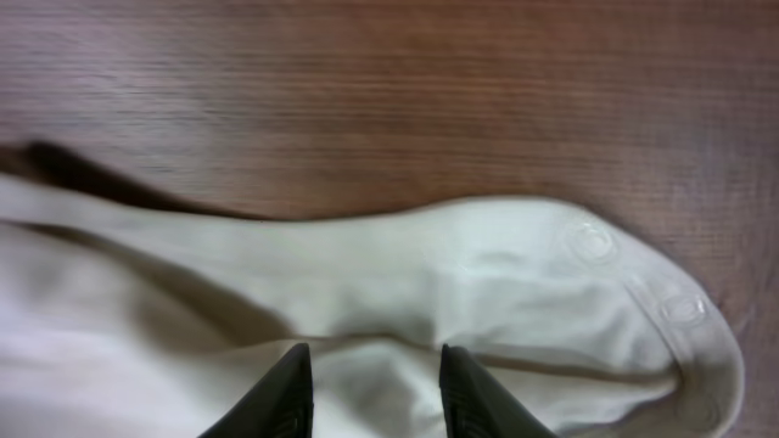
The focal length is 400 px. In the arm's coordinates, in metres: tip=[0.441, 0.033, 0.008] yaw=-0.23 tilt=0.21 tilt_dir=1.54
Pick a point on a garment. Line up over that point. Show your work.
Garment: at (161, 302)
Going straight down, the gripper lands at: (387, 331)
Offset right in the image ≈ -0.065 m
Offset up in the image ≈ 0.006 m
Image right, in the arm's axes = (cos(yaw), sin(yaw)) = (cos(-0.23), sin(-0.23)) = (0.974, -0.228)
Image up, in the arm's axes = (-sin(yaw), cos(yaw)) = (0.228, 0.974)
Move = offset right × image right + offset up × image up = -0.065 × (0.974, -0.228) + 0.006 × (0.228, 0.974) = (-0.062, 0.021) m
Target = tip + move = (0.441, 0.033) + (-0.062, 0.021) = (0.379, 0.054) m
Distance to move = √((-0.062)² + 0.021²) = 0.065 m
Lined up already (within 0.02 m)? 0.065 ≥ 0.02, so no
